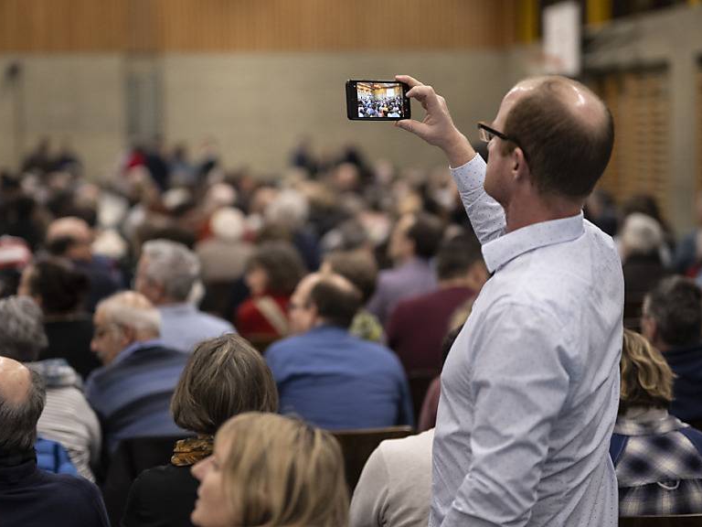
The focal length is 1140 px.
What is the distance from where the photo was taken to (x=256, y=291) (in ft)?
22.8

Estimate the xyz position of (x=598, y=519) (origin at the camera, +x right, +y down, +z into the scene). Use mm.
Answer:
(459, 474, 2118)

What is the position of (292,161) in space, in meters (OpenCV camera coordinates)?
(-1.14, -2.00, 22.52)

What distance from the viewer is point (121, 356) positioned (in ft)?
15.5

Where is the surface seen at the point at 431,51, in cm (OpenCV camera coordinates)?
(164, -430, 2323)

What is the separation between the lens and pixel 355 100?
7.97 ft

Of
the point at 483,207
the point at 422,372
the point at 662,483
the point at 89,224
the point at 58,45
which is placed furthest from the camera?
the point at 58,45

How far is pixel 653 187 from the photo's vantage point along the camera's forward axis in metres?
15.8

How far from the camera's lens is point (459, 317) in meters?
4.44

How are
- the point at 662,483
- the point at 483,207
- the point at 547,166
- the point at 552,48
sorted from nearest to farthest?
the point at 547,166, the point at 483,207, the point at 662,483, the point at 552,48

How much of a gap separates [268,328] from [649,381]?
384cm

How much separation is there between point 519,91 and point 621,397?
135cm

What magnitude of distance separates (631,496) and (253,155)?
67.7ft

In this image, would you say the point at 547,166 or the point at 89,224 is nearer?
the point at 547,166

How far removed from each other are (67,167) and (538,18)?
8.84m

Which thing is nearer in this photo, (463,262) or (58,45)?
(463,262)

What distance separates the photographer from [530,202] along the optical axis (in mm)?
2036

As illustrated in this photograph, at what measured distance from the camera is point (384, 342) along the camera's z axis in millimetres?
6283

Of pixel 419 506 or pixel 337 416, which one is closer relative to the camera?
pixel 419 506

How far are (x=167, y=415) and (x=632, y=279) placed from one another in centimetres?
382

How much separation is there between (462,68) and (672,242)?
1354 centimetres

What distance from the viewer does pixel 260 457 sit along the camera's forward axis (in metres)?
1.95

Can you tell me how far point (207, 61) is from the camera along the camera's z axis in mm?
22689
